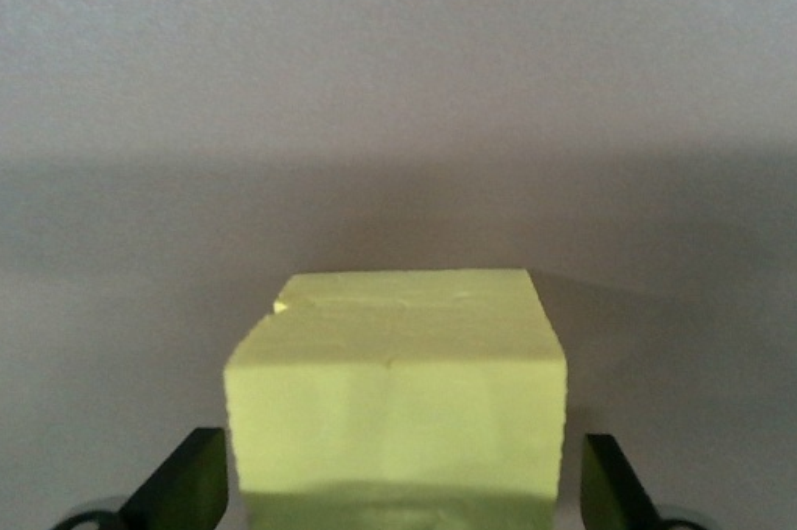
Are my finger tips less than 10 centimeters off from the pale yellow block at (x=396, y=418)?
Yes.
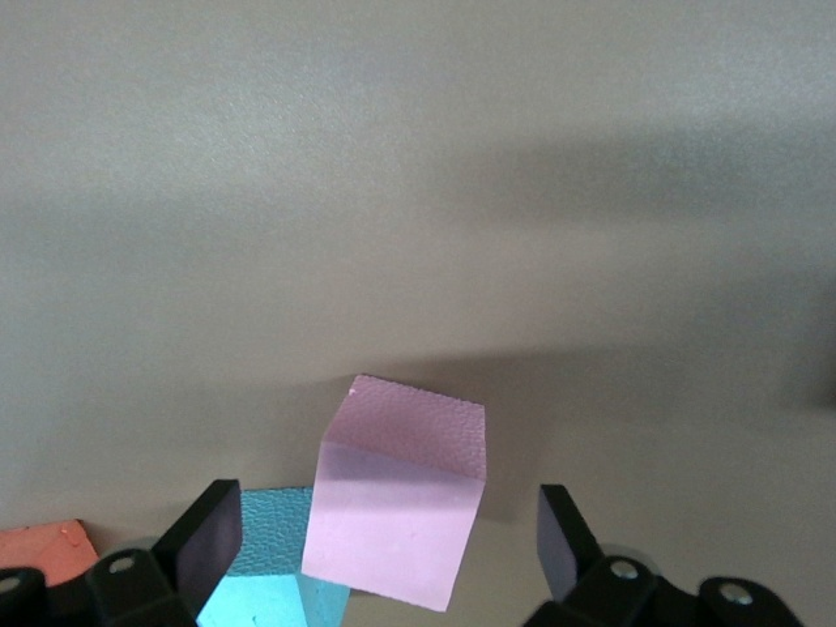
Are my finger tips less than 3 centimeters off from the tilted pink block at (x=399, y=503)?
Yes.
